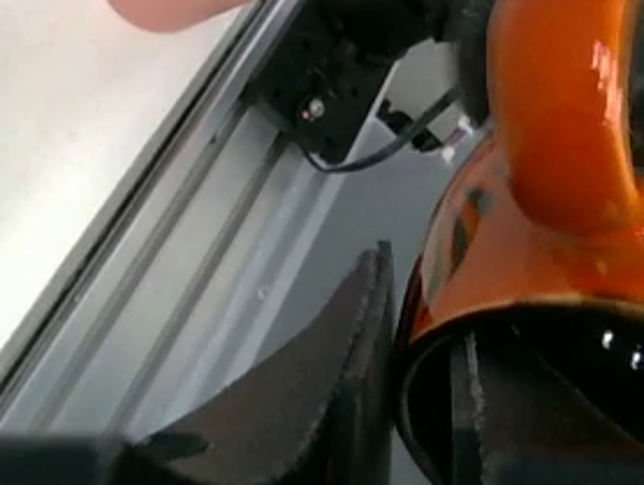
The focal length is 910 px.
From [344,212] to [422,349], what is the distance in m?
0.42

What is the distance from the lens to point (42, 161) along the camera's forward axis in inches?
16.69

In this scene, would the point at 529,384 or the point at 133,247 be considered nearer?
the point at 529,384

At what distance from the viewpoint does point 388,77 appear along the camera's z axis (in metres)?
0.55

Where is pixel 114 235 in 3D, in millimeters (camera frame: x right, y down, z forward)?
(-94, -4, 438)

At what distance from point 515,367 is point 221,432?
0.106 feet

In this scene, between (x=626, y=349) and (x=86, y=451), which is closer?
(x=86, y=451)

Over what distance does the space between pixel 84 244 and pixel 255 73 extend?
0.13 metres

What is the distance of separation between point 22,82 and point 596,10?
0.38 metres

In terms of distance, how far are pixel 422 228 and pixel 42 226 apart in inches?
9.10

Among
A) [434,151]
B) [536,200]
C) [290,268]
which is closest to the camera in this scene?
[536,200]

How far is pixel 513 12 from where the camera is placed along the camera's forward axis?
0.09 meters

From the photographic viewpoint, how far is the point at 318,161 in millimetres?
512

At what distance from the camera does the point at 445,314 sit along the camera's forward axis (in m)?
0.11

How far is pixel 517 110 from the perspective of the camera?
0.10 m

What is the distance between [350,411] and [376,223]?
0.45 meters

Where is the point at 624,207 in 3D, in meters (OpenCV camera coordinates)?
(0.034, -0.004, 0.098)

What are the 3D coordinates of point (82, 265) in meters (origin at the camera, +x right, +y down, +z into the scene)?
(-0.105, 0.009, 0.427)

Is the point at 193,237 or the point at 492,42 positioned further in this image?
the point at 193,237

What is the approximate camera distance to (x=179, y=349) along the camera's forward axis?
44.7 centimetres

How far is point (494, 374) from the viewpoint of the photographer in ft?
0.31

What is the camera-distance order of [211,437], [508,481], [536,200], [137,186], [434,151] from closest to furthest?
[508,481] < [211,437] < [536,200] < [137,186] < [434,151]

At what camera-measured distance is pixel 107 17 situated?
0.46 m
